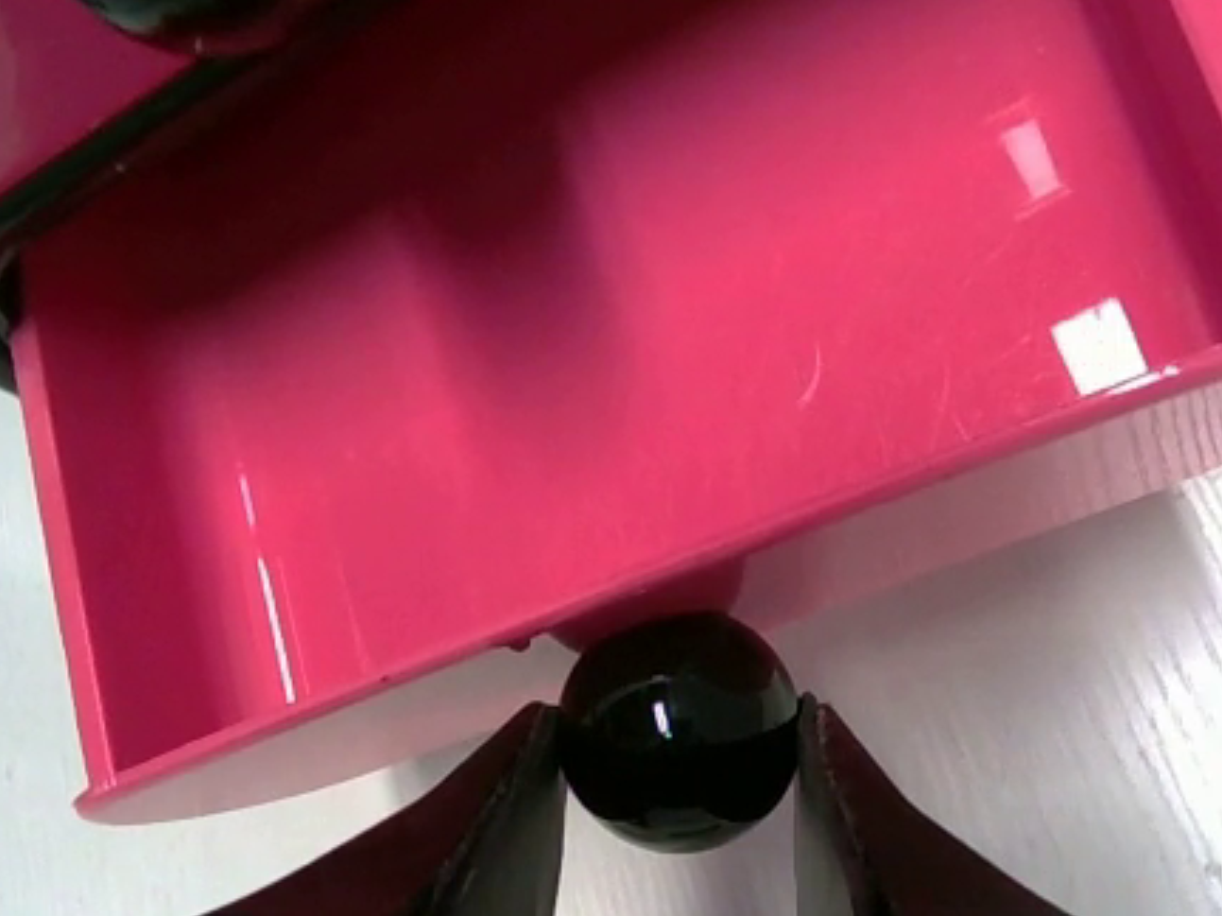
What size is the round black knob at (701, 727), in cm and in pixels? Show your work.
True span: about 2.9 cm
Opposite edges: (565, 773), (796, 696)
Span in pixels = sqrt((796 - 565)^2 + (773 - 696)^2) = 243 px
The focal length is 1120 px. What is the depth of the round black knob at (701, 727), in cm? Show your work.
Depth = focal length * true span / span in pixels = 1120 * 2.9 / 243 = 13.4 cm
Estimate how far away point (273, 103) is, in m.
0.189
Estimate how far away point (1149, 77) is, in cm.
13.3
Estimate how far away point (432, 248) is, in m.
0.179
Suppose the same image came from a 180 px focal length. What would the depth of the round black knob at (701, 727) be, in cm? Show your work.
Depth = focal length * true span / span in pixels = 180 * 2.9 / 243 = 2.1 cm
